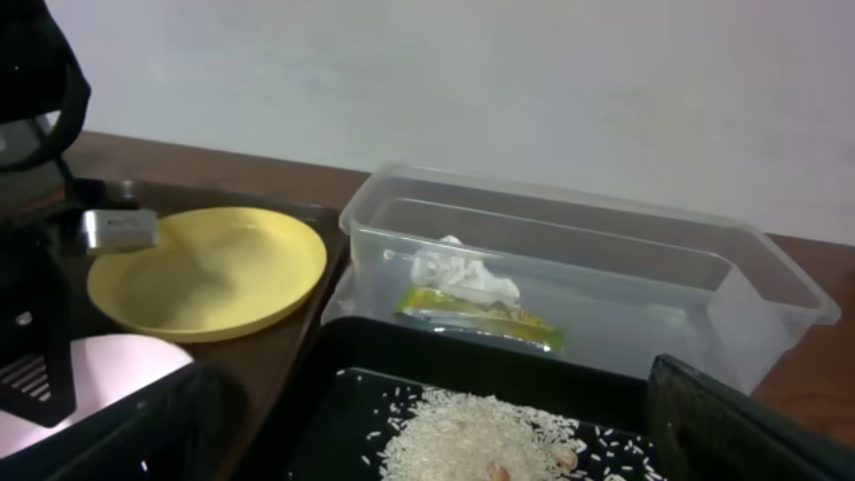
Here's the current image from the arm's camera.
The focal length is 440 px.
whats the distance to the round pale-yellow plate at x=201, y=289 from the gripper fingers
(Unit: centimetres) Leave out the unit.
32.4
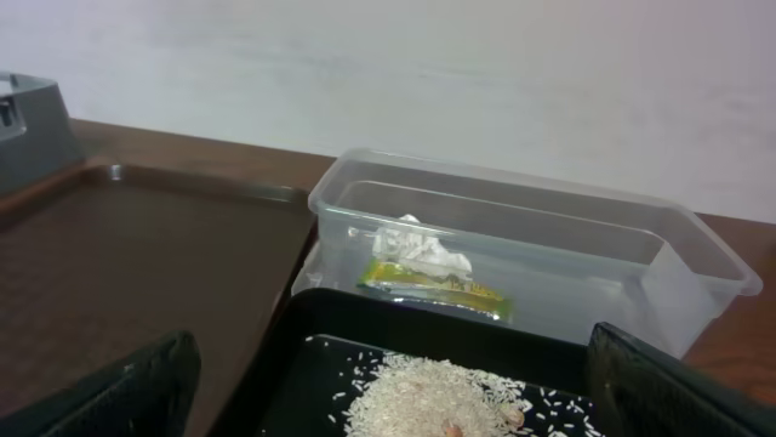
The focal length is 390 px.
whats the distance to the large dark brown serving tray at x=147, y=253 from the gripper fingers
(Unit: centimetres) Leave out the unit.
36.4
